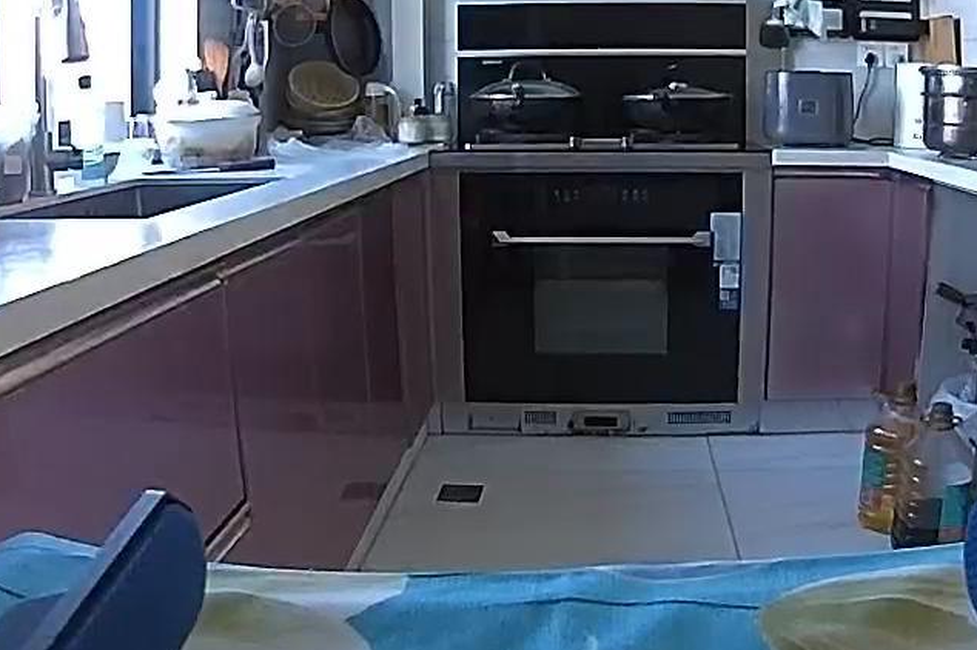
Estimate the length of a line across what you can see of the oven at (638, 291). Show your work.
True size ≈ 89.8 cm
Edge pixels: (436, 291), (768, 291)
Size in pixels = 768 − 436 = 332 px
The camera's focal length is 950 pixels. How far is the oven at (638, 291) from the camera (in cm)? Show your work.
Depth = focal length × true size / size in pixels = 950 × 89.8 / 332 = 257.0 cm
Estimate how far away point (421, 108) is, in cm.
294.0
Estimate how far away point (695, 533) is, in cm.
202.7
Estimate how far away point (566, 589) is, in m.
0.41
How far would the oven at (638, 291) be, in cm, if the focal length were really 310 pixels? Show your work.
Depth = focal length × true size / size in pixels = 310 × 89.8 / 332 = 83.8 cm
